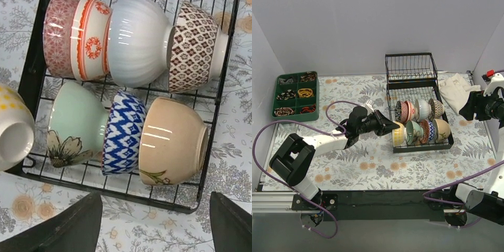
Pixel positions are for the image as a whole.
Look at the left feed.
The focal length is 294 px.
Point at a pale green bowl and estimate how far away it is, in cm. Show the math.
Pixel: (72, 116)
Edge pixels: (70, 165), (84, 87)
Apparent size = sqrt((84 - 70)^2 + (165 - 87)^2) = 79 px
True size ≈ 10.3 cm
Distance from the camera = focal length * true size / apparent size = 294 * 10.3 / 79 = 38.3 cm
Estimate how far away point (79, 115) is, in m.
0.358
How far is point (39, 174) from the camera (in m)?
0.448
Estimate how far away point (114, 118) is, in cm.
33.7
